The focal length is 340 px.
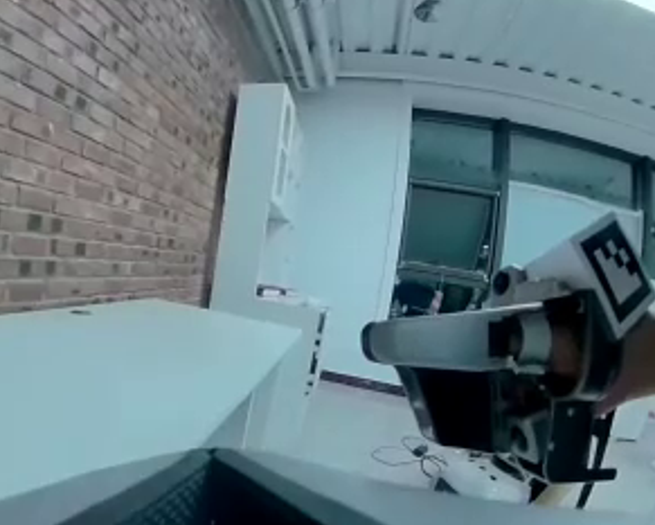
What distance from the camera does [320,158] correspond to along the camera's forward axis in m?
2.895

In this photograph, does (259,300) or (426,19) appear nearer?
(259,300)

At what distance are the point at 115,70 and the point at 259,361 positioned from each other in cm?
96.2

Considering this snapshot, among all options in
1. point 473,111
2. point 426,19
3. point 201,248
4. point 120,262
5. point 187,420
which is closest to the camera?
point 187,420

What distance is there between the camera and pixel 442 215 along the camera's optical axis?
3234 millimetres

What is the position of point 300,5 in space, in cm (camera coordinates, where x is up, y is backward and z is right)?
(161.1, -193.1, -6.3)

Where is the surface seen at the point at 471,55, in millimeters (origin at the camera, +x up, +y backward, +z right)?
(1697, -2751, 1294)

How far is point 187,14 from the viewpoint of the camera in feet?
3.987

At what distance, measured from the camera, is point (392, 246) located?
290.7 centimetres

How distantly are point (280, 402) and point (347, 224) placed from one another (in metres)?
1.640

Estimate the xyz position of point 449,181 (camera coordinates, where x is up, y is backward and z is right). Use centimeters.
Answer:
(72.6, -322.1, 111.9)

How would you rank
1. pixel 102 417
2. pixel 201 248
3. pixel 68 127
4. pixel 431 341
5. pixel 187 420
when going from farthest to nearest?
pixel 201 248, pixel 68 127, pixel 187 420, pixel 102 417, pixel 431 341

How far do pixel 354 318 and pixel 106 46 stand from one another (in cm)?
253.0

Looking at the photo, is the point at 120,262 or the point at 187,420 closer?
the point at 187,420

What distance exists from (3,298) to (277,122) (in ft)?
5.032

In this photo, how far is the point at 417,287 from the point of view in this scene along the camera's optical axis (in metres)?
3.234

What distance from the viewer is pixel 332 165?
289.6cm

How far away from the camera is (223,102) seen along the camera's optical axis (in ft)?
5.603

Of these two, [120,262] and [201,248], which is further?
[201,248]

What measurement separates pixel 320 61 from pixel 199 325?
93.88 inches

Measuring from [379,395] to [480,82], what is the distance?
271.8 cm

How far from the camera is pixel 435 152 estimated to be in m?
3.226

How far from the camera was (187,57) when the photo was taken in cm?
126.7
